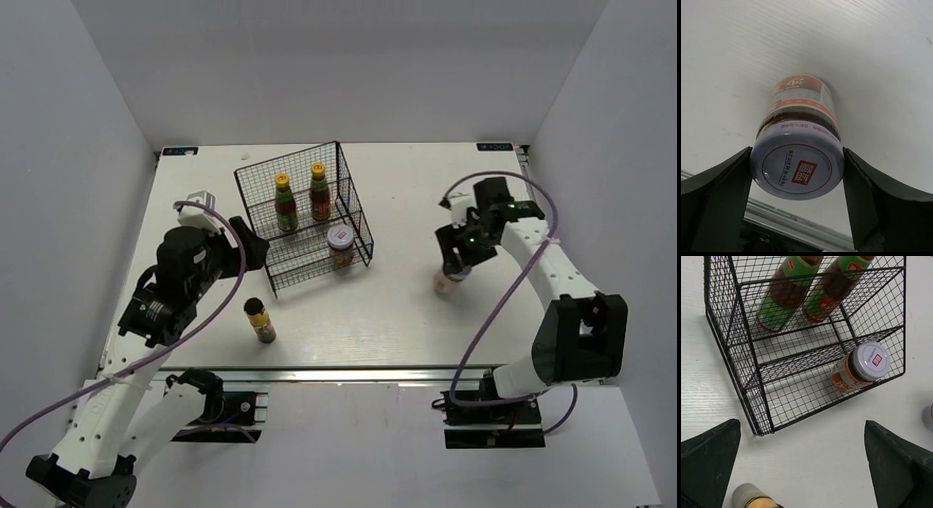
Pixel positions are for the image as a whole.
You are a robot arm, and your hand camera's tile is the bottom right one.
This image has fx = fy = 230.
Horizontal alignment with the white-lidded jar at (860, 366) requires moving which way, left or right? I'd say right.
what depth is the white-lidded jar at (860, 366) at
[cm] It's roughly 34.2 cm from the lens.
